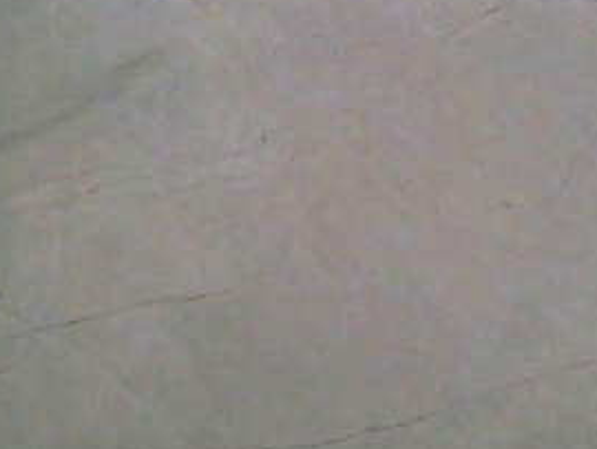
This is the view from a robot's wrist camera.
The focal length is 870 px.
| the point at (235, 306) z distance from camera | 17.1 cm |
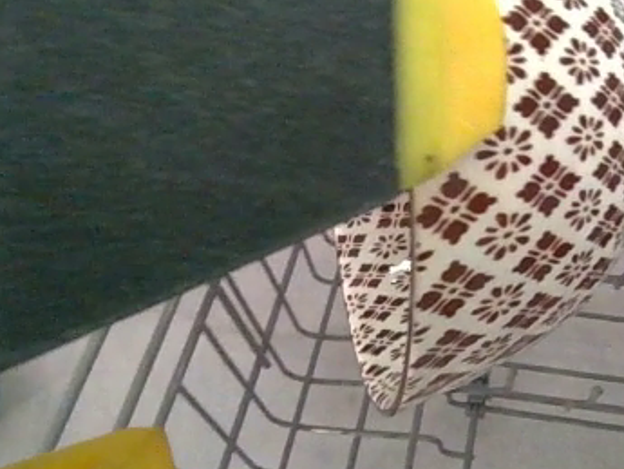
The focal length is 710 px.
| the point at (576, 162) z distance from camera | 10.4 cm |
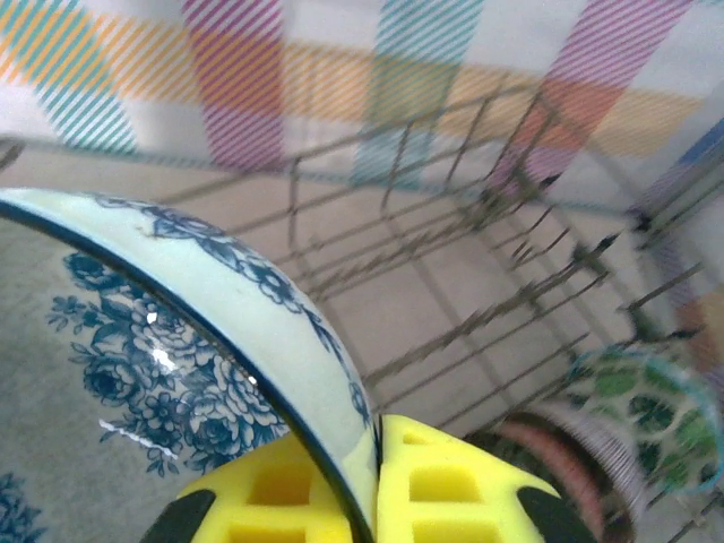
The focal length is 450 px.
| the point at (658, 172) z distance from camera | 55.4 cm |
